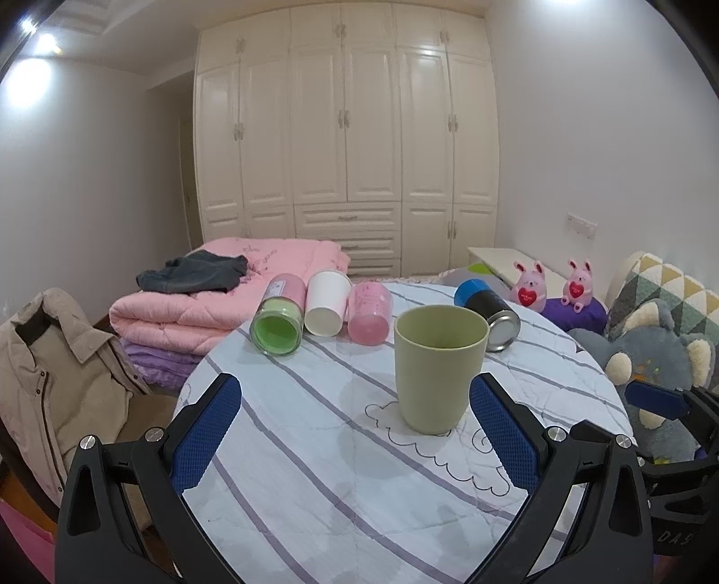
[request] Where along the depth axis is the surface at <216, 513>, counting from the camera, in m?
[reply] About 0.145 m
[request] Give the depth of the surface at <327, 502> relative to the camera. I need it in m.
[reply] About 0.167 m
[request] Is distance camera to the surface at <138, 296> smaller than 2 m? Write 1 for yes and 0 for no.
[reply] 1
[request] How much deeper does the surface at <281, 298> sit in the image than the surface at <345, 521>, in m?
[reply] About 0.212 m
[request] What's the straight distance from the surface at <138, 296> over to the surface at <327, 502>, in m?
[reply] About 1.081 m
